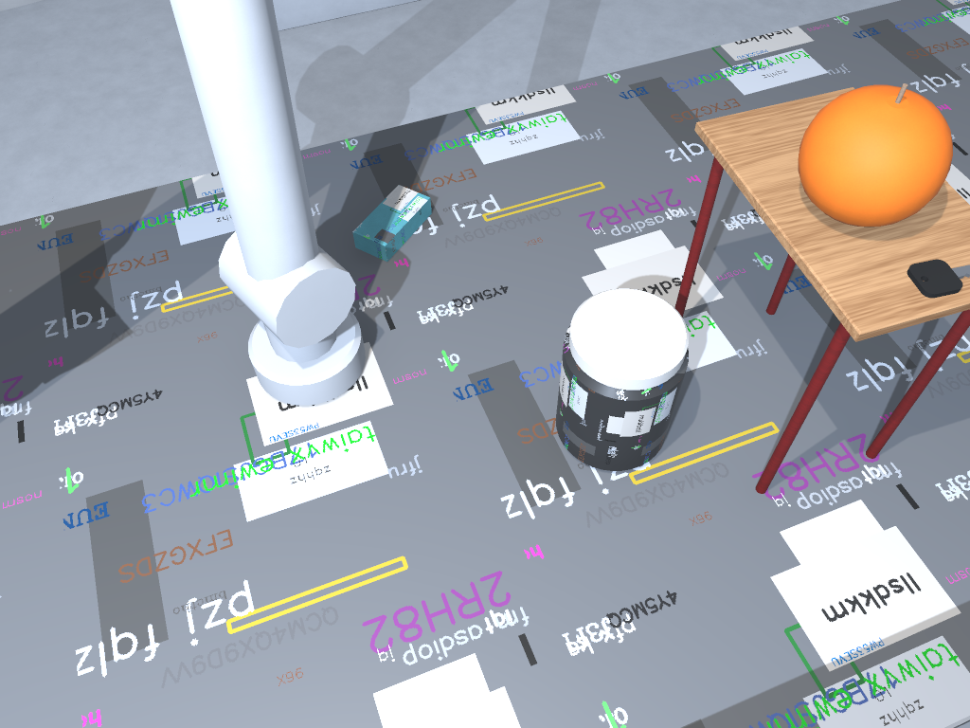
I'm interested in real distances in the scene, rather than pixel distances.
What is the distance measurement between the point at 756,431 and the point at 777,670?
0.589ft

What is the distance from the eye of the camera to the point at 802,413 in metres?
0.519

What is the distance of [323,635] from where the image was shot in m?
0.545

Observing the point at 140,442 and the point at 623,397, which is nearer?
the point at 623,397

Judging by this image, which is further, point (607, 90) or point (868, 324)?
point (607, 90)

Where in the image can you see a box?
(392, 223)

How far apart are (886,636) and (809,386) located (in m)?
0.180

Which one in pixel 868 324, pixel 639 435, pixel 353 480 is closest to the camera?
pixel 868 324

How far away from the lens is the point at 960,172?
2.657 feet

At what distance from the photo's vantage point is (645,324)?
0.548 meters

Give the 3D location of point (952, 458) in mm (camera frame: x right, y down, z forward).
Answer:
(348, 70, 619)

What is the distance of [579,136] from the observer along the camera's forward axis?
0.849 m

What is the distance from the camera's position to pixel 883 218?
444mm

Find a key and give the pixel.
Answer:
(937, 278)

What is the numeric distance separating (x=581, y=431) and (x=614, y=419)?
0.037m

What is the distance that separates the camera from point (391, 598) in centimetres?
56.0

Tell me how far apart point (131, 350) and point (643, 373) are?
0.427 metres

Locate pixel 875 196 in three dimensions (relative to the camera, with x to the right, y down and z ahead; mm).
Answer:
(203, -87, 431)

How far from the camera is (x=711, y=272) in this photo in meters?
0.734
